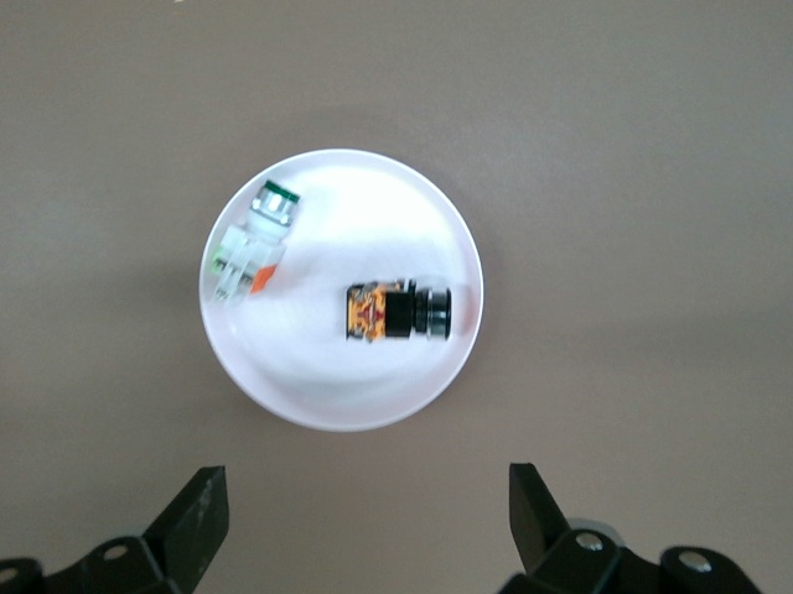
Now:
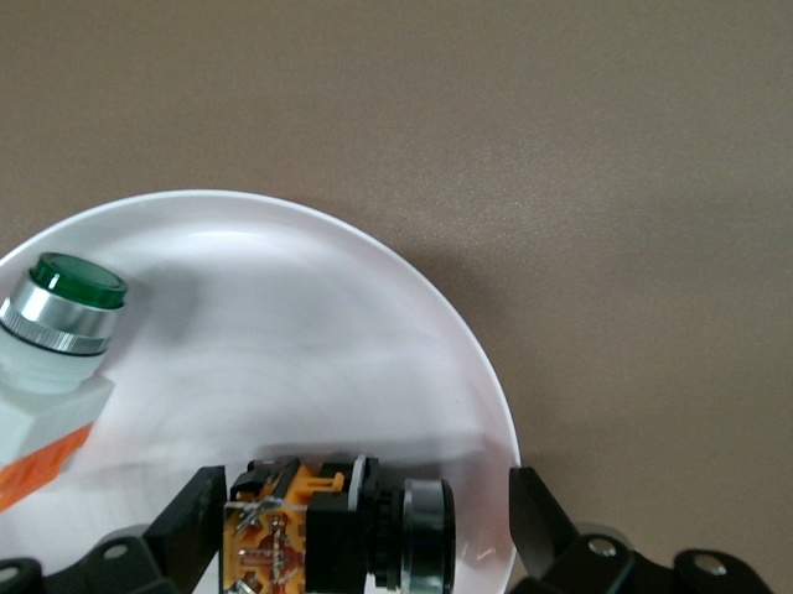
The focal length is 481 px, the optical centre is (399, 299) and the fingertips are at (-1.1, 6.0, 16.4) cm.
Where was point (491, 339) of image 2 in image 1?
[471, 224]
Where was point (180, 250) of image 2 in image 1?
[320, 179]
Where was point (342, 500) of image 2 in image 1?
[400, 290]
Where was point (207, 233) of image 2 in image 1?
[333, 170]
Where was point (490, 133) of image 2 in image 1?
[470, 118]
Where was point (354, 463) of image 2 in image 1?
[404, 281]
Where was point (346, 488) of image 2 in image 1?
[401, 287]
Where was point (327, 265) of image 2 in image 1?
[392, 187]
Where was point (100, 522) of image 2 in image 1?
[279, 314]
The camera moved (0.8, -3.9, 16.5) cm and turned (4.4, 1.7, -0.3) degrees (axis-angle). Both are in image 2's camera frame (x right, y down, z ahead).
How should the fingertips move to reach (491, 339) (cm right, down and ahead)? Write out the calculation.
In image 1: (471, 224)
Lens distortion: small
Corrected for the turn = (471, 224) rotated by (-4.4, -1.7, 0.3) degrees = (456, 262)
Parallax in y = 262 - 339 = -77 px
Pixels from centre = 262 - 299 = -37 px
Depth = (focal length * move down - pixels from centre * move ahead) / parallax = (481 * (-3.9) - (-37) * 16.5) / (-77) = (-1875.9 - (-610.5)) / (-77) = -1265.4 / (-77) = 16.4 cm
Right of the camera = (x - centre x) * depth / focal length = (491 - 399) * 16.4 / 481 = 3.1 cm
Down from the camera = (y - centre y) * depth / focal length = (339 - 299) * 16.4 / 481 = 1.4 cm
Offset = (right, down, depth) - fingertips = (3.1, 1.4, 16.4) - (-1.1, 6.0, 16.4) = (4.2, -4.6, 0.0) cm
Between the fingers? no
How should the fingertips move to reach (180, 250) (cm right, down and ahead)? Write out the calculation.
In image 1: (320, 179)
Lens distortion: small
Corrected for the turn = (320, 179) rotated by (-4.4, -1.7, 0.3) degrees = (307, 217)
Parallax in x = 307 - 180 = 127 px
Pixels from centre = 307 - 399 = -92 px
Depth = (focal length * move right - pixels from centre * move ahead) / parallax = (481 * 0.8 - (-92) * 16.5) / 127 = (384.8 - (-1518)) / 127 = 1902.8 / 127 = 15.0 cm
Right of the camera = (x - centre x) * depth / focal length = (180 - 399) * 15.0 / 481 = -6.8 cm
Down from the camera = (y - centre y) * depth / focal length = (250 - 299) * 15.0 / 481 = -1.5 cm
Offset = (right, down, depth) - fingertips = (-6.8, -1.5, 15.0) - (-1.1, 6.0, 16.4) = (-5.7, -7.5, -1.4) cm
Between the fingers? no
